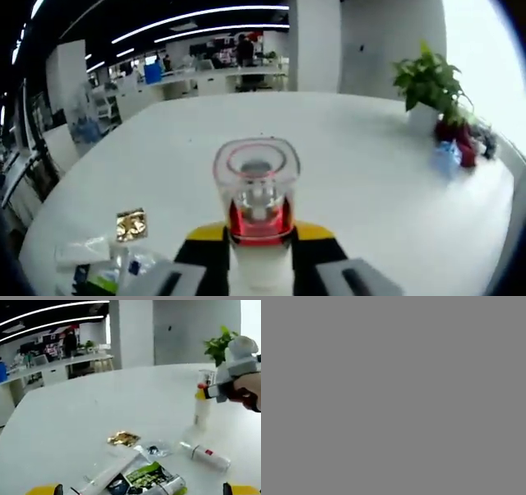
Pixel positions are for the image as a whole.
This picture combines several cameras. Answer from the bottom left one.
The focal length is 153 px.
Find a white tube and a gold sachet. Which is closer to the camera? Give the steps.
White tube: at (102, 481), depth: about 25.3 cm
Gold sachet: at (122, 438), depth: about 39.9 cm
Comparison: 25.3 < 39.9
Closer to the camera: white tube
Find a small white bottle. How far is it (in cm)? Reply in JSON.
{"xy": [207, 456], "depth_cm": 28.9}
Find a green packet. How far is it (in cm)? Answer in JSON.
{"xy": [142, 480], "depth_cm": 27.4}
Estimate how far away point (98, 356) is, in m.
2.659
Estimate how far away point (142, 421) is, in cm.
47.1
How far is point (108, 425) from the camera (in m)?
0.456
